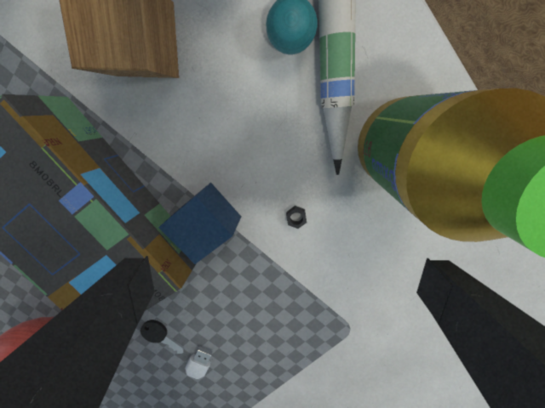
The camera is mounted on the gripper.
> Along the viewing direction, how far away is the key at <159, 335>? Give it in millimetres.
Approx. 232 mm
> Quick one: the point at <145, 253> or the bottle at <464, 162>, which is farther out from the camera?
The point at <145, 253>
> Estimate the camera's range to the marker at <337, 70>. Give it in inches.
Approx. 6 in
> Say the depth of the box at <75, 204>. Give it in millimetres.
Approx. 152 mm
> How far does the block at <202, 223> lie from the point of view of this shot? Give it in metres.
Approx. 0.16 m
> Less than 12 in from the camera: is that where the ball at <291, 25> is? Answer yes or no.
Yes
